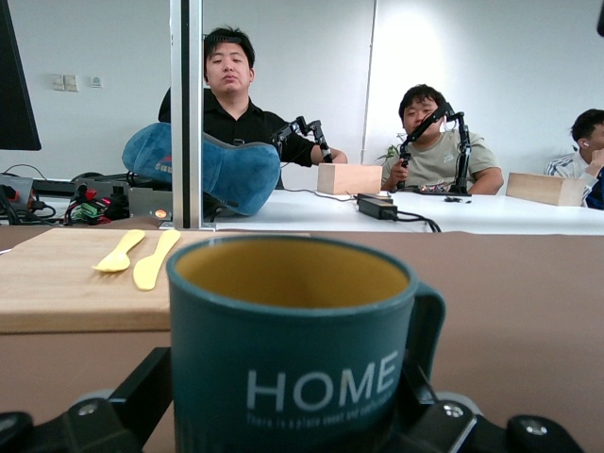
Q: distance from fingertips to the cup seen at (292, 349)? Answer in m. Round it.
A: Roughly 0.08 meters.
